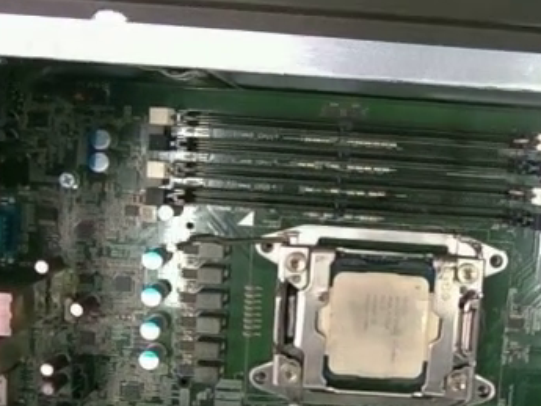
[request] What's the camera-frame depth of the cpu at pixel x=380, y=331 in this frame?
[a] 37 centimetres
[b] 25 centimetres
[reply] [b] 25 centimetres
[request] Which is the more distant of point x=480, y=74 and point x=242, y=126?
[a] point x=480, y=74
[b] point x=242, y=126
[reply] [b] point x=242, y=126
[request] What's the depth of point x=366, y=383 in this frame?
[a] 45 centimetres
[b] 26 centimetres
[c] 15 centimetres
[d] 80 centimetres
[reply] [b] 26 centimetres
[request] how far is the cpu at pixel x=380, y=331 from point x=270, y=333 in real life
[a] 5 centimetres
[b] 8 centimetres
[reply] [a] 5 centimetres
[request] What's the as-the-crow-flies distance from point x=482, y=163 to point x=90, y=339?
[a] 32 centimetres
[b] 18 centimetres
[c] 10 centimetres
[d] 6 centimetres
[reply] [b] 18 centimetres
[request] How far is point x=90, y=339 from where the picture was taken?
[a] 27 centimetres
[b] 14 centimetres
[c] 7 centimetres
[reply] [a] 27 centimetres
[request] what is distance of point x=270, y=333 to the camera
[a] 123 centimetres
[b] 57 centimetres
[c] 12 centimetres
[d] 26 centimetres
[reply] [d] 26 centimetres
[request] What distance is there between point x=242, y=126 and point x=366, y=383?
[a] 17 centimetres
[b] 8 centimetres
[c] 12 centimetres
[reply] [c] 12 centimetres
